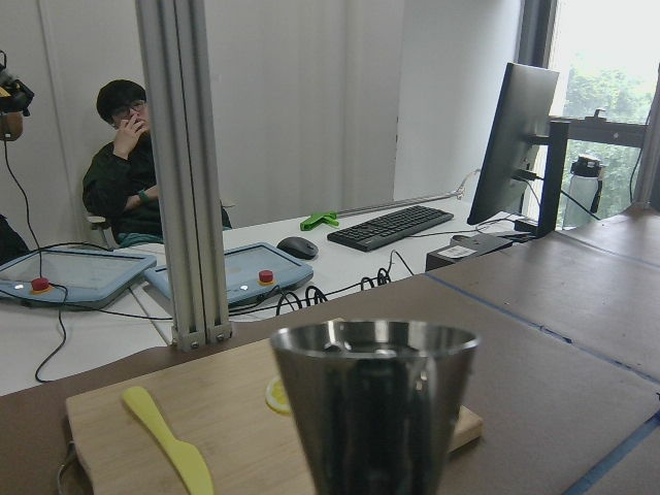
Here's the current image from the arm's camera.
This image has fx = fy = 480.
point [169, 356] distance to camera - 55.4 cm
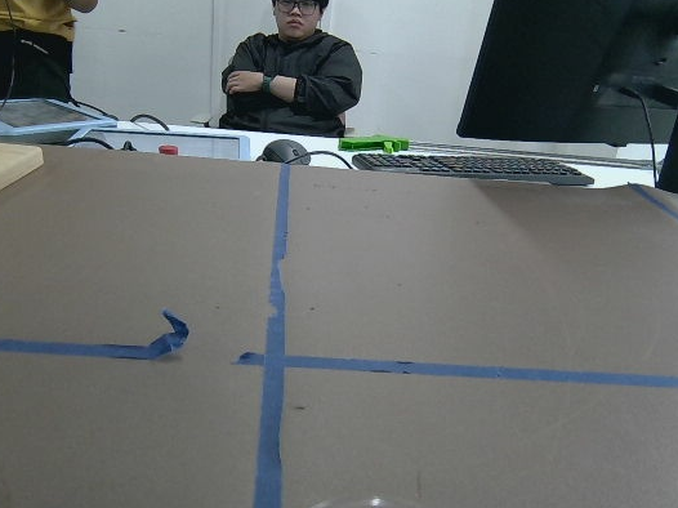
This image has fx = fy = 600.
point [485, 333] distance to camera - 34.8 cm
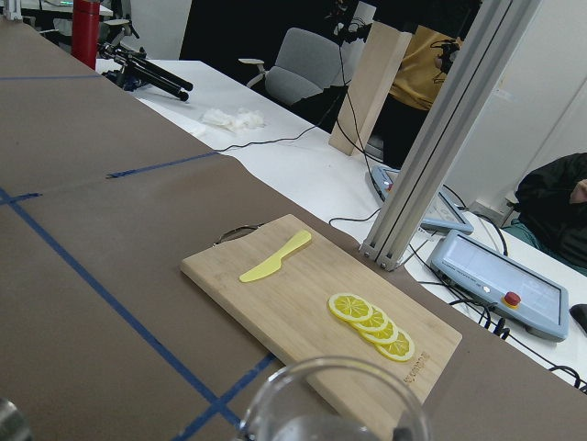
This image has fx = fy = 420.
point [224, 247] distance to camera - 59.5 cm
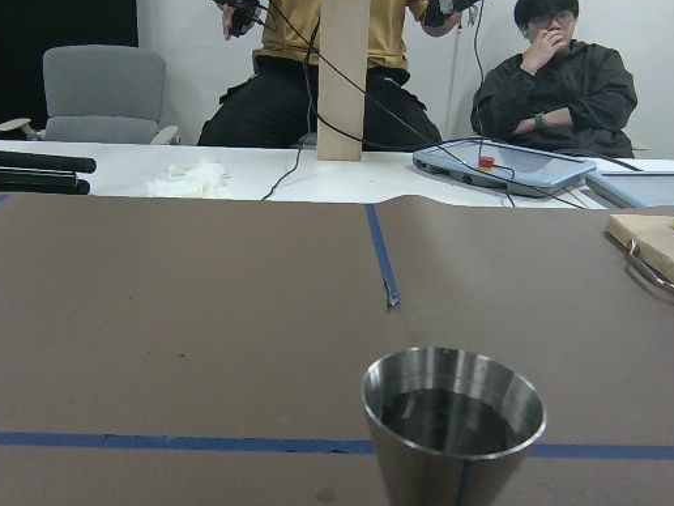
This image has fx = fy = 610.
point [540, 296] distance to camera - 48.3 cm
